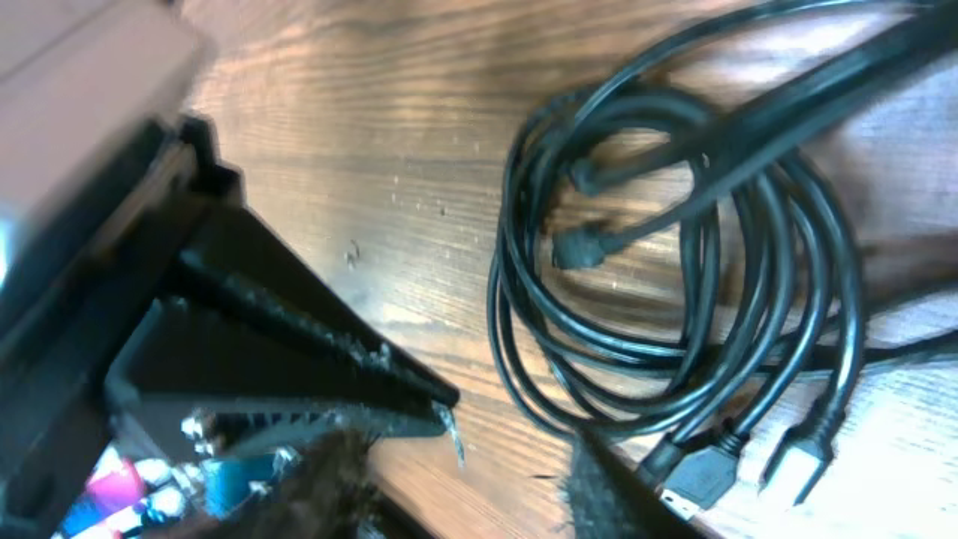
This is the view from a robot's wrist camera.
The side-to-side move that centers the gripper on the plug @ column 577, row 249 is 34 mm to the right.
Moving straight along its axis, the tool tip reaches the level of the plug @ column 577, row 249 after 78 mm.
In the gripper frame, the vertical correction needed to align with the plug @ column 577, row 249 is 9 mm up.
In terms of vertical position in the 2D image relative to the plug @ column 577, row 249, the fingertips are further down.
